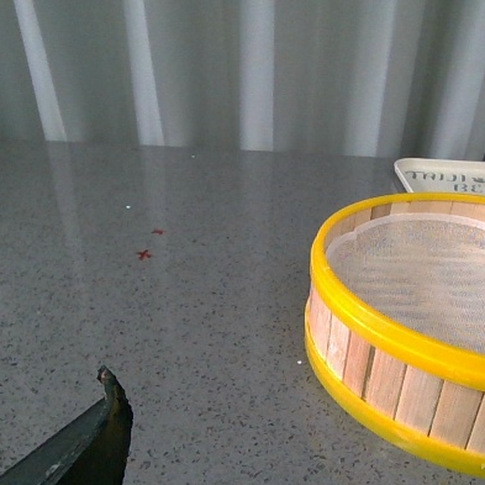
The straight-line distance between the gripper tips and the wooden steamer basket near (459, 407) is 13.8 cm.
